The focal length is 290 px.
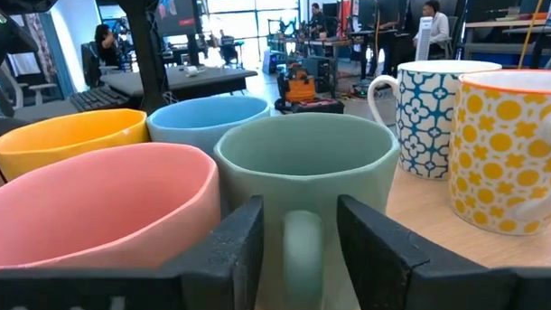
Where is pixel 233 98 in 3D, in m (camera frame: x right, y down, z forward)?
(-0.034, -0.046, 0.242)

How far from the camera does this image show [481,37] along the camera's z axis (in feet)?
13.150

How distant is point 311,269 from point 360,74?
4.941m

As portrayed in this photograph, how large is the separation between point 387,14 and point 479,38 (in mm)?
1336

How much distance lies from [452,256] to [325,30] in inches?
206.73

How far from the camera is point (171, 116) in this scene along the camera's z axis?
8.80 inches

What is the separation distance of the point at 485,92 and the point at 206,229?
18.8 cm

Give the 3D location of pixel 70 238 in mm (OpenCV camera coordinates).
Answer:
(-97, 39, 138)

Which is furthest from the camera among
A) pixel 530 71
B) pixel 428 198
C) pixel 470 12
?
pixel 470 12

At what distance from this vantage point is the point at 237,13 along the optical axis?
4748 millimetres

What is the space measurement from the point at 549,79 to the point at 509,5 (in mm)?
5090

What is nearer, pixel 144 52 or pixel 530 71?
pixel 530 71

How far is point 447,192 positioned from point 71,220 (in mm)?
287

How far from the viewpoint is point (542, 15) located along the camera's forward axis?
237.2cm

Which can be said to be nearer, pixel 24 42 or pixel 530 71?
pixel 530 71

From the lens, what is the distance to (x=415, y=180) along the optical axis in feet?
0.973

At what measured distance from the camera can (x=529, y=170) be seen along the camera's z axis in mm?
183

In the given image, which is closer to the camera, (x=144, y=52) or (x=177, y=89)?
(x=144, y=52)

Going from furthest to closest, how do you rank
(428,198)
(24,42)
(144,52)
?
(144,52) > (24,42) > (428,198)

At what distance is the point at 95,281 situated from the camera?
0.035 meters

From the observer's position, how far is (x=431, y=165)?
282 millimetres

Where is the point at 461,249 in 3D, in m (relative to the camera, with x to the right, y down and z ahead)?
(0.131, 0.067, 0.204)

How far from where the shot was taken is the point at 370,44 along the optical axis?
15.018ft
